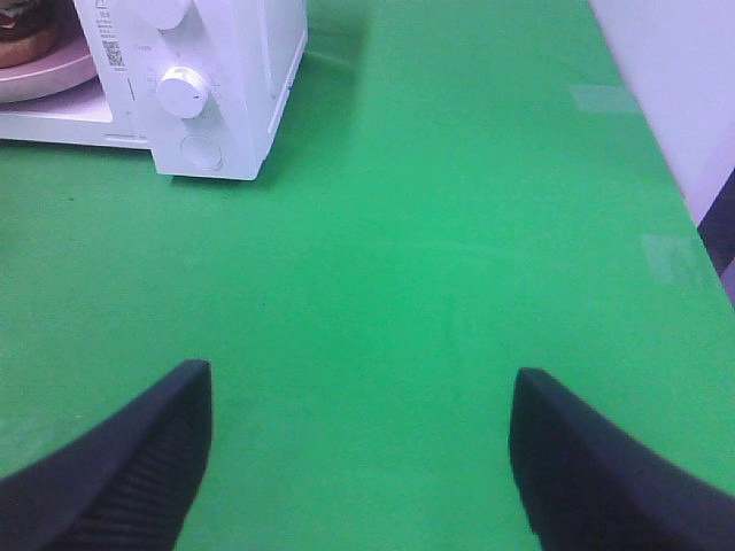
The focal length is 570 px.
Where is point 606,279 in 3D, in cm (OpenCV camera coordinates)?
(19.8, 2.0, 48.0)

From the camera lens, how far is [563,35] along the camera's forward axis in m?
0.77

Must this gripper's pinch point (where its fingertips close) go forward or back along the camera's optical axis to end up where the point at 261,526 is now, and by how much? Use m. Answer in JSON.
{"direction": "forward", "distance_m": 0.221}

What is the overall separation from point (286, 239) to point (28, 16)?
34.3 centimetres

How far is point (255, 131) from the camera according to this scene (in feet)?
1.64

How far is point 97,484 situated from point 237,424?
33.0cm

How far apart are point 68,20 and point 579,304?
23.03 inches

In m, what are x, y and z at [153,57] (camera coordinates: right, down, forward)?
(-0.164, -0.150, 0.441)

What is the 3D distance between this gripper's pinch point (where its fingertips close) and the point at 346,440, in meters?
0.27

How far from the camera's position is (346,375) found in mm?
410

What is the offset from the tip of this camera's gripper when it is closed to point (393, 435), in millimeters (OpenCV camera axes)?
(16, 88, 261)

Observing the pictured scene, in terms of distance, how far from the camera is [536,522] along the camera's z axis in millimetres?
107

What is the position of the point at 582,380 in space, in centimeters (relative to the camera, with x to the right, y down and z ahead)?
(15.3, 9.0, 41.3)

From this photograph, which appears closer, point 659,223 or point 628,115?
point 659,223

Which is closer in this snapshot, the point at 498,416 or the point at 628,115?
the point at 498,416

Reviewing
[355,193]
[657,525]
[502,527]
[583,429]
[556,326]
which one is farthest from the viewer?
[355,193]

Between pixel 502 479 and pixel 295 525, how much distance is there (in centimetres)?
13.0

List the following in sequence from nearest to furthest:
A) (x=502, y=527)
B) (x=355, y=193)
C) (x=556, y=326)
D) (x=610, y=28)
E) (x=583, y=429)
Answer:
(x=583, y=429) < (x=502, y=527) < (x=556, y=326) < (x=355, y=193) < (x=610, y=28)

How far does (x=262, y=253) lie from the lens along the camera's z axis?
48.8 cm

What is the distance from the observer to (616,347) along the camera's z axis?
1.423ft

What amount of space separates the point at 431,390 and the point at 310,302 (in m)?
0.12

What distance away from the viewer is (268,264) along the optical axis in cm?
47.9

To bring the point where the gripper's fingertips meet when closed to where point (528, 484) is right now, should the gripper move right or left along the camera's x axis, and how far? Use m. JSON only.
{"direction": "right", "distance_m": 0.030}

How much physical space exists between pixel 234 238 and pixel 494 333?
0.765 feet

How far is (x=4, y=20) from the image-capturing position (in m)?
0.55

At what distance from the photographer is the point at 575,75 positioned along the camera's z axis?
2.285ft

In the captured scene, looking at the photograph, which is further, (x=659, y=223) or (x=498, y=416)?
(x=659, y=223)
